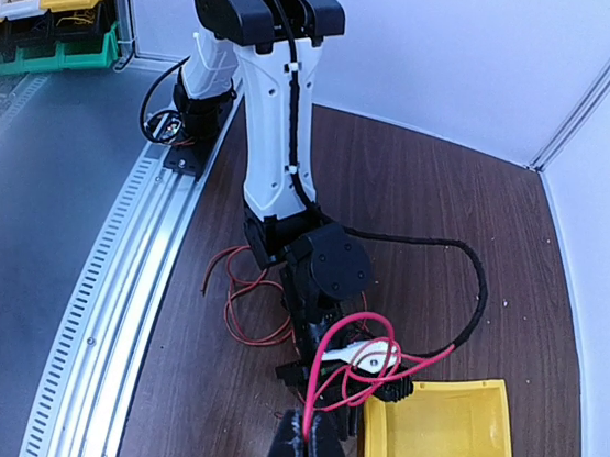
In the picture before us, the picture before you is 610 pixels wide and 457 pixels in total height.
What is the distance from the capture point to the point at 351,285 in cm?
31.8

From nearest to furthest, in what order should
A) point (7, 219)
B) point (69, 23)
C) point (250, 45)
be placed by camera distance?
point (250, 45)
point (7, 219)
point (69, 23)

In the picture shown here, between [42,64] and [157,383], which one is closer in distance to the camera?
[157,383]

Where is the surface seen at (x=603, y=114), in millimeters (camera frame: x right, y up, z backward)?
(640, 242, -594)

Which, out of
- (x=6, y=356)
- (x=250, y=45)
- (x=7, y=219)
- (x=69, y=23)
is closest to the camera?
(x=250, y=45)

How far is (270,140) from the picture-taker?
12.01 inches

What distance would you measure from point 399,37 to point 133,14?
55.1 centimetres

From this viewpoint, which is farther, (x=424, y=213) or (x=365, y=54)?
(x=365, y=54)

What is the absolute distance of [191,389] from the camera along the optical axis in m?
0.414

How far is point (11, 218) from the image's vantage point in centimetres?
47.5

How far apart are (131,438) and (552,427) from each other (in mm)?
616

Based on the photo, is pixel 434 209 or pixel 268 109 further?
pixel 434 209

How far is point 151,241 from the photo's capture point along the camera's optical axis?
0.507 metres

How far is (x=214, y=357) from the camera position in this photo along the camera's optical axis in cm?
44.1

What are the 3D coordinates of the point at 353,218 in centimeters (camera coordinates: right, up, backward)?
(7.7, 1.7, -59.4)

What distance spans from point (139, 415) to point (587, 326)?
30.08 inches

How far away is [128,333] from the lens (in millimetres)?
432

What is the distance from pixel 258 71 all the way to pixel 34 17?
68.2cm

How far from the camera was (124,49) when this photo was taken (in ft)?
2.309

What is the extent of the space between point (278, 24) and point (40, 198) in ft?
1.632

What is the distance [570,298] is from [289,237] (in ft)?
1.981

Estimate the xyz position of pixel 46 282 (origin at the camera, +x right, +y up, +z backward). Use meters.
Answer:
(-0.366, -0.077, -0.438)

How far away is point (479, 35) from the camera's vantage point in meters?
0.590
